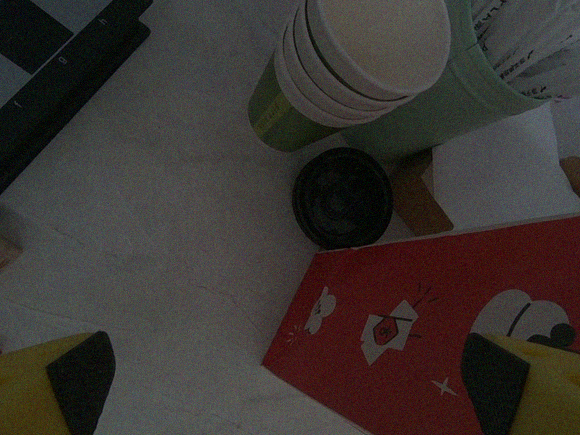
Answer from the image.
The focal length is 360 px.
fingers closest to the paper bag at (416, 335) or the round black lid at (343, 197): The paper bag.
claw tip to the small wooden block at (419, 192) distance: 27.0 cm.
